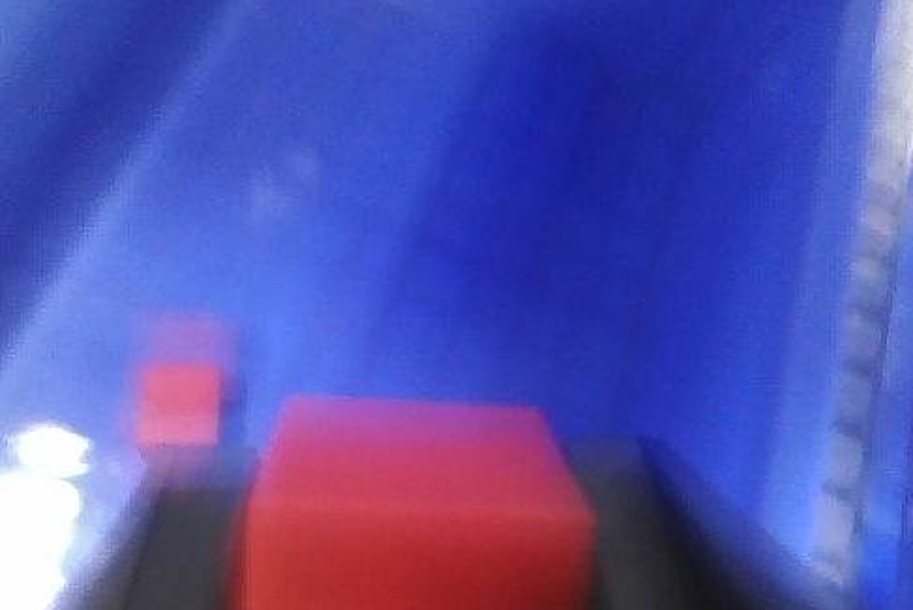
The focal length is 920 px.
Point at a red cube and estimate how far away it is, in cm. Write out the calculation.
Position in the image: (419, 532)
Edge pixels: (243, 563), (587, 578)
Size in the image = √((587 − 243)² + (578 − 563)²) = 344 px
True size ≈ 3.4 cm
Depth = focal length × true size / size in the image = 920 × 3.4 / 344 = 9.1 cm
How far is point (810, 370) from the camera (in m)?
0.314
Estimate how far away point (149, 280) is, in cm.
45.5
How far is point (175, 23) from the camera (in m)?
0.515
